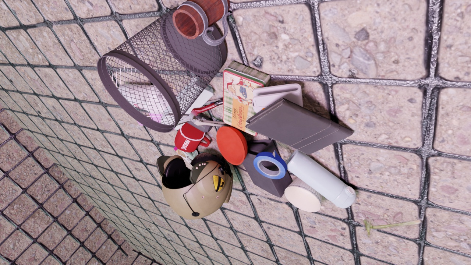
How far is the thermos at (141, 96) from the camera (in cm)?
111.9
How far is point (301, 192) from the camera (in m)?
0.995
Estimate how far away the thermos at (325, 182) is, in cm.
94.4
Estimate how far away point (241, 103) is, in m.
0.870
